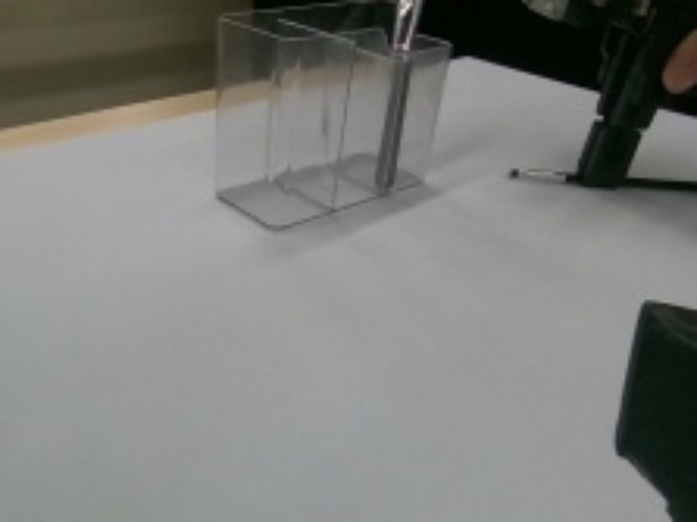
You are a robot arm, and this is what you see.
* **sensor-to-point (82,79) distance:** 1583 mm
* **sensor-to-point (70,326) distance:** 271 mm
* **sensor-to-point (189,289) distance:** 307 mm
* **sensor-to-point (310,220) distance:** 380 mm
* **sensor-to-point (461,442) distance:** 249 mm
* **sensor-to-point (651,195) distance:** 466 mm
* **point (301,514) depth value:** 209 mm
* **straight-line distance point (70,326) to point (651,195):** 368 mm
